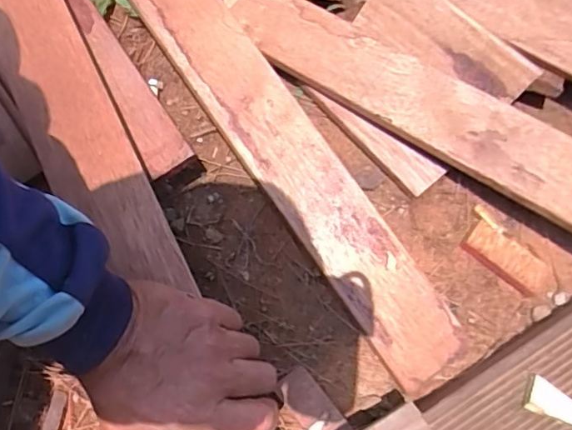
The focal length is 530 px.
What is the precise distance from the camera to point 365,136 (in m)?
0.46

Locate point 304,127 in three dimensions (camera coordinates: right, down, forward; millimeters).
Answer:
(13, -70, 433)

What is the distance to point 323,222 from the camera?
1.357ft

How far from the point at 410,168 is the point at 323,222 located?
93 millimetres

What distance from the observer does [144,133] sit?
402 millimetres

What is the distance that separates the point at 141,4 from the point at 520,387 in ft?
1.34

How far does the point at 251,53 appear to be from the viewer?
443 millimetres

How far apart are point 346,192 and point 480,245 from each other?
113 mm

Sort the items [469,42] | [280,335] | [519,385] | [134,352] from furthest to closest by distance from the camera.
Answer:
[469,42]
[280,335]
[519,385]
[134,352]

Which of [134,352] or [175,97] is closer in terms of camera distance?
[134,352]

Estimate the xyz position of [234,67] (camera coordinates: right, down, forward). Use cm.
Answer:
(-4.3, -11.9, 43.4)

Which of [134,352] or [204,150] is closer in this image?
[134,352]

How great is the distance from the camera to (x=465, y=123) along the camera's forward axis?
0.44 meters

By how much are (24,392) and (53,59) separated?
10.09 inches

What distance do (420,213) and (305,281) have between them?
110 mm

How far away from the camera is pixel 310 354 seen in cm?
40.6

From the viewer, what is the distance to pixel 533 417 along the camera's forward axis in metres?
0.36

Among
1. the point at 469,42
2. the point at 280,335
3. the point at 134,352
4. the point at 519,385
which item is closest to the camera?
the point at 134,352

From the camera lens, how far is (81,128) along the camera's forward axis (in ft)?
1.25

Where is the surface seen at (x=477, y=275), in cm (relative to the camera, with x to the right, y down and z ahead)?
(15.0, 4.9, 43.8)

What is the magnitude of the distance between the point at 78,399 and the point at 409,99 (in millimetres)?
348

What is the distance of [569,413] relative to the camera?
1.180ft

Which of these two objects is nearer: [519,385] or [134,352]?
[134,352]
